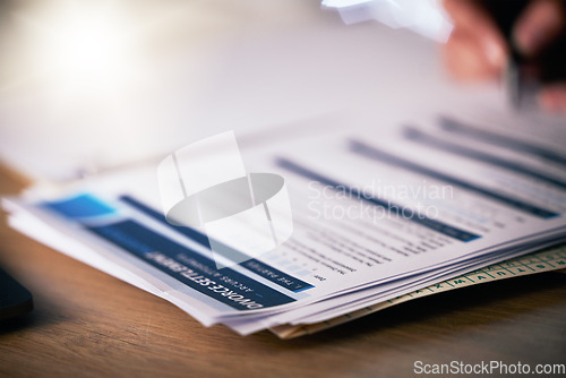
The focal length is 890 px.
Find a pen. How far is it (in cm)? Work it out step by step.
Position in the image: (514, 79)
Opposite edges: (512, 46), (515, 109)
Apparent size = sqrt((515 - 512)^2 + (109 - 46)^2) = 63 px
Actual size ≈ 4.0 cm
Distance from the camera = focal length * actual size / apparent size = 890 * 4.0 / 63 = 56.5 cm
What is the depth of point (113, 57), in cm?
69.0
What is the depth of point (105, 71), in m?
0.661
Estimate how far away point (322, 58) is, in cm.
66.9
